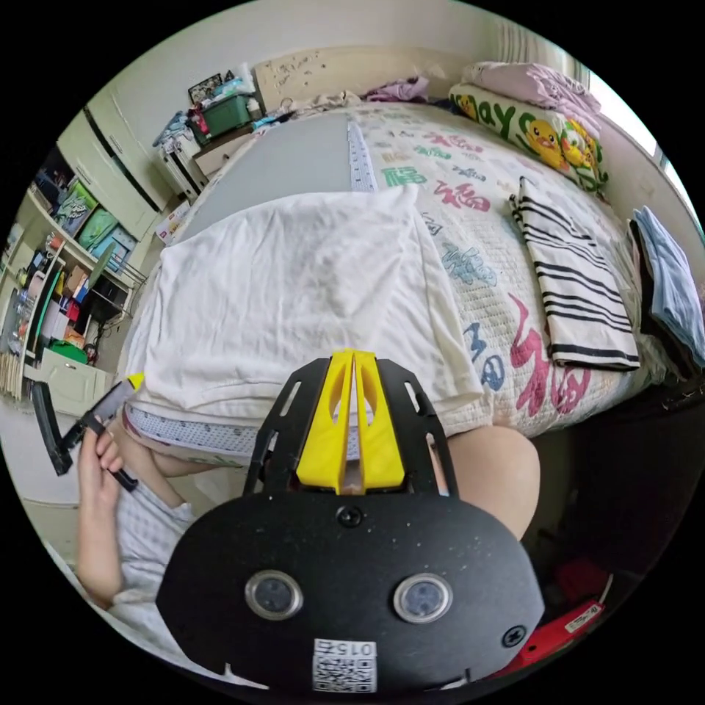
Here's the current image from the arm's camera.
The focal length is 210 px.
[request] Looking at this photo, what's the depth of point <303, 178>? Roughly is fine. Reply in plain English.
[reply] That's 16in.
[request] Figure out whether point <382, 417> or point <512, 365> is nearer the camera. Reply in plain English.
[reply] Pretty sure it's point <382, 417>.
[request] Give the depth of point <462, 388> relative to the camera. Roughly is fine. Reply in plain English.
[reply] Somewhere near 9in.
